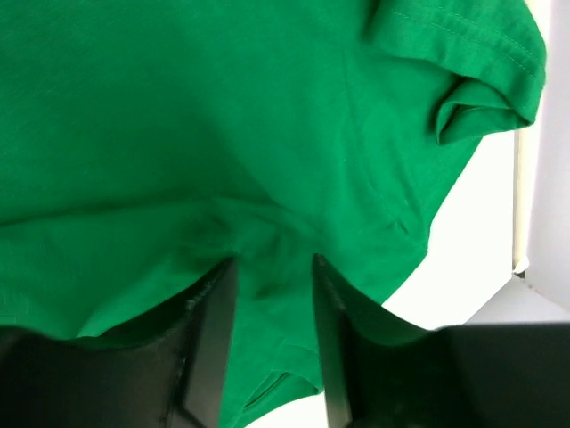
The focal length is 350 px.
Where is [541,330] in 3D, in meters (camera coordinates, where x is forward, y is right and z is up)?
(0.034, 0.025, -0.011)

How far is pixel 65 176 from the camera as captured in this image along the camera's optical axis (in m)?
0.112

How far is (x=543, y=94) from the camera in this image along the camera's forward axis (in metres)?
0.251

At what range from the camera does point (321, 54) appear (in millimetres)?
136

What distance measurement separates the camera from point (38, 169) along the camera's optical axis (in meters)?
0.106

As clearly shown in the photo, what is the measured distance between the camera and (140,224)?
0.134 metres

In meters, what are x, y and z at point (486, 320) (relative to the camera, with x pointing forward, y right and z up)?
(0.432, 0.248, -0.129)

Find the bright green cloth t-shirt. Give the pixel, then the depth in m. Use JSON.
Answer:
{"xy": [179, 107], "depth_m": 0.120}

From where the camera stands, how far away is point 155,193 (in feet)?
0.432

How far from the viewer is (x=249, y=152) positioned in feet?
0.469

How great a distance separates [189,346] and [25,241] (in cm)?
7.8

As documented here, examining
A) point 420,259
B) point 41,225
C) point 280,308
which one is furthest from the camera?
point 420,259

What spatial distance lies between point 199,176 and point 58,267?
60 millimetres

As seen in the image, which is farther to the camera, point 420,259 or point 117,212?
point 420,259

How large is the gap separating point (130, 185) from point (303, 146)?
0.235 feet

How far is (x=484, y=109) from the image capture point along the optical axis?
0.577ft

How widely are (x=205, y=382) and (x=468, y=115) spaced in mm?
170

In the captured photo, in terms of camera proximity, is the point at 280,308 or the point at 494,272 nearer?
the point at 280,308
